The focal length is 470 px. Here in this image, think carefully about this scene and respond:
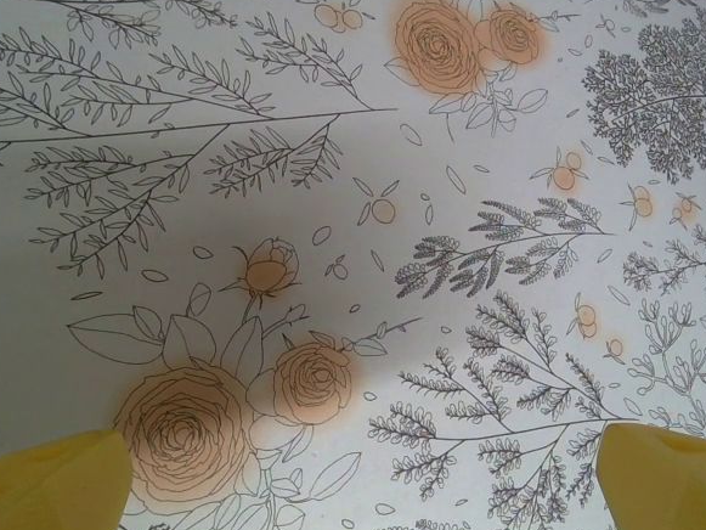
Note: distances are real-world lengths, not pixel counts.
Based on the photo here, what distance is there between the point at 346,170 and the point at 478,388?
0.093m

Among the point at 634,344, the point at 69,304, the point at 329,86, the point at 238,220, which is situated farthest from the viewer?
the point at 634,344

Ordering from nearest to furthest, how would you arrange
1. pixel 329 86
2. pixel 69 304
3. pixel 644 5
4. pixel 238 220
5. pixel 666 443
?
pixel 666 443 < pixel 69 304 < pixel 238 220 < pixel 329 86 < pixel 644 5

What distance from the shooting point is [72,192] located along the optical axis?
0.138 meters

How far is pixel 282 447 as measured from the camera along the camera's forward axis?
5.73 inches

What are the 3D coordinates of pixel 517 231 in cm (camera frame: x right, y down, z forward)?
(6.7, -1.4, 19.2)

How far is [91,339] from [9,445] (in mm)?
33

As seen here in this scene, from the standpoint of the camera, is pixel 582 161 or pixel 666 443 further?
pixel 582 161

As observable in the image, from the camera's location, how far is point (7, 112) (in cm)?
13.6

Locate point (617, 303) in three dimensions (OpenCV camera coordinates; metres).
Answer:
(0.115, 0.017, 0.204)

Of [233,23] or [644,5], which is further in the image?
[644,5]

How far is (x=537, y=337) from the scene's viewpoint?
18.6 centimetres

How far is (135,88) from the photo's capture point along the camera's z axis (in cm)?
15.0

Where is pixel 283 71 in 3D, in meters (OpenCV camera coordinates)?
(-0.025, -0.069, 0.169)

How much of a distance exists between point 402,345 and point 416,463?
1.58 inches

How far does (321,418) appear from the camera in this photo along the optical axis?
0.151 m

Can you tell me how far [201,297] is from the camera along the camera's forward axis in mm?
145

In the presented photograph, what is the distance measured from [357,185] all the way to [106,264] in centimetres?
8.5

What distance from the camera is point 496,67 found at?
204mm

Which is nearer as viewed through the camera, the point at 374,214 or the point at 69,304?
the point at 69,304

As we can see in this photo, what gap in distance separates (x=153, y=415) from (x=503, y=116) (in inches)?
6.83

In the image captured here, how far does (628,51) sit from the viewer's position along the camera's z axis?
9.30 inches
